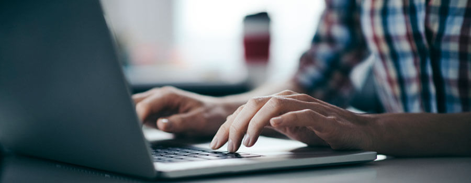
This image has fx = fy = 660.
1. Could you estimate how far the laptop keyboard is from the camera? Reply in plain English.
Roughly 25.2 inches from the viewpoint.
